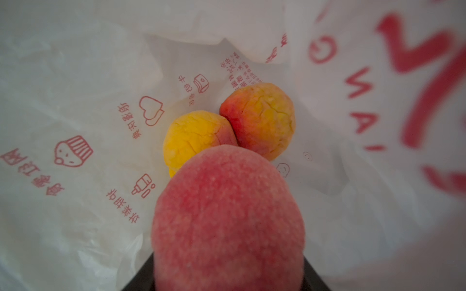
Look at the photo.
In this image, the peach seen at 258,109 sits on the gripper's right.
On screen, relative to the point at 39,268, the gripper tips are higher.
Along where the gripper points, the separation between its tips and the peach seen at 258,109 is 6.8cm.
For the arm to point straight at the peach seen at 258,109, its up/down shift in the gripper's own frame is 5.3cm up.
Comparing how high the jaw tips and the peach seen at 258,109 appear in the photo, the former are lower.
